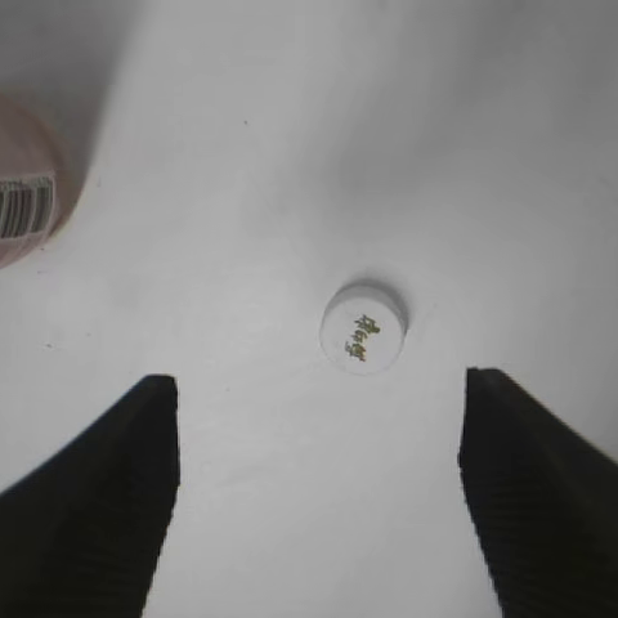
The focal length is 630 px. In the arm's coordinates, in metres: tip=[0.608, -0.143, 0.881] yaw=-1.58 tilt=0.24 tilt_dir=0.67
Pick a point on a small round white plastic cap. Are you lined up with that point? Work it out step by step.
Small round white plastic cap: at (363, 325)
Spot straight below the gripper: (353, 312)
Offset right in the picture ~ 0.003 m
Offset up in the picture ~ -0.004 m
Picture right, in the arm's axes = (cos(yaw), sin(yaw)) = (cos(-1.58), sin(-1.58)) = (-0.009, -1.000)
Picture up, in the arm's axes = (-sin(yaw), cos(yaw)) = (1.000, -0.009)
Move = offset right * picture right + offset up * picture up = 0.003 * (-0.009, -1.000) + (-0.004) * (1.000, -0.009) = (-0.004, -0.003) m
Target = tip + move = (0.608, -0.143) + (-0.004, -0.003) = (0.604, -0.146) m
Distance to move = sqrt((-0.004)**2 + (-0.003)**2) = 0.005 m
Lined up (within 0.02 m)? 0.005 < 0.02, so yes
